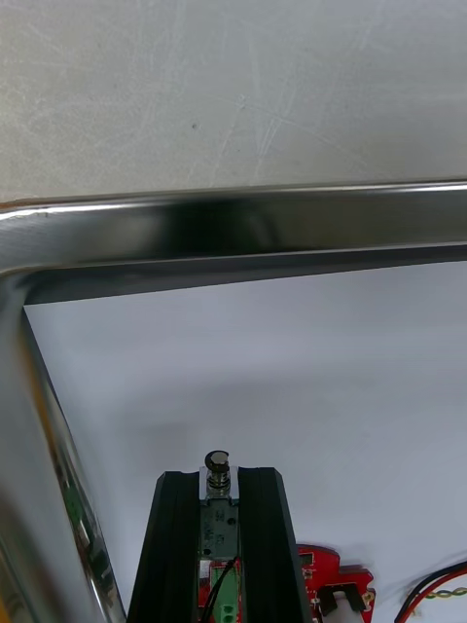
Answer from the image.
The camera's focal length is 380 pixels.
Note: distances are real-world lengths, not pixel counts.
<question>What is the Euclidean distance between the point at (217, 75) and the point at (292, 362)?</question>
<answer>3.1 inches</answer>
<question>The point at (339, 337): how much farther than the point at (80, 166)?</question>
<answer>0.9 inches</answer>
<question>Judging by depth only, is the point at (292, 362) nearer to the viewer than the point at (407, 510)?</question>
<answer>yes</answer>
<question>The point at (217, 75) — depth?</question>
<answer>3.4 inches</answer>
